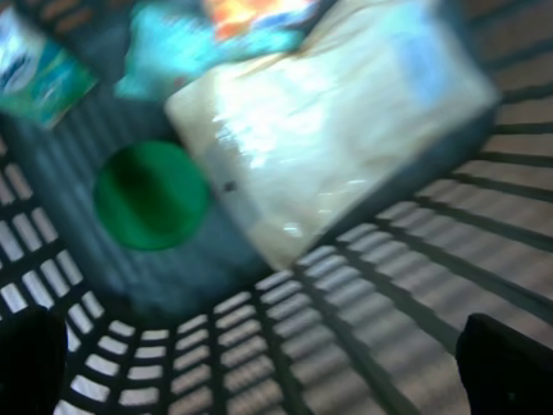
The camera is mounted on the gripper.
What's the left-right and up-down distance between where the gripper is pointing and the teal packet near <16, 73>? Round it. 14 centimeters left and 2 centimeters up, then it's aligned.
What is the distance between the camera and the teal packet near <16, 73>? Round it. It's about 25 centimeters away.
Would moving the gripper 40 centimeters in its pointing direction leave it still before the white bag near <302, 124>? no
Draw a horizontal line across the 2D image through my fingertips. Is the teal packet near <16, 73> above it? Yes.
